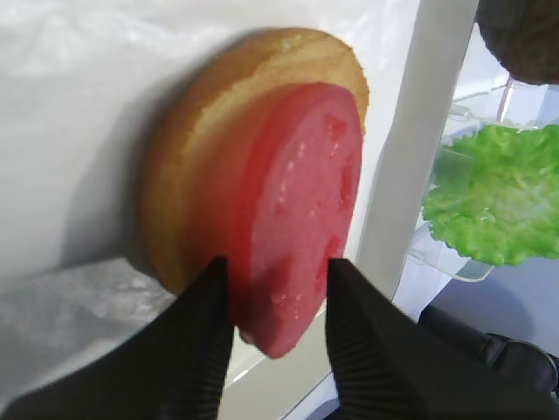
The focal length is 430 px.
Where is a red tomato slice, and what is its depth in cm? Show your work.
Pixel: (300, 178)
Edge pixels: (263, 351), (320, 83)
Span in pixels = √((320 - 263)² + (351 - 83)²) = 274 px
Physical span ≈ 7.9 cm
Depth = focal length × physical span / span in pixels = 430 × 7.9 / 274 = 12.4 cm
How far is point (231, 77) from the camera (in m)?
0.107
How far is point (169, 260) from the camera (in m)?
0.115
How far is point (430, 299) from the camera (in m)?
0.466
